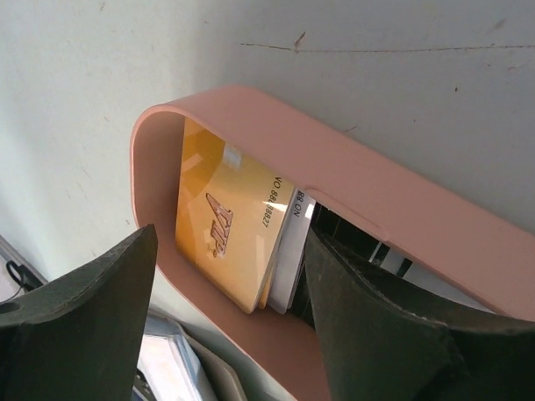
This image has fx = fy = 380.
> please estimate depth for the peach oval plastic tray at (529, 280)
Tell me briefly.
Estimated at 3.5 inches.
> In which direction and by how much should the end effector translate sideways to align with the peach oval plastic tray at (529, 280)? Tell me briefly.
That's 2.9 inches right.
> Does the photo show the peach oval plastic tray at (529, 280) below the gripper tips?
Yes.
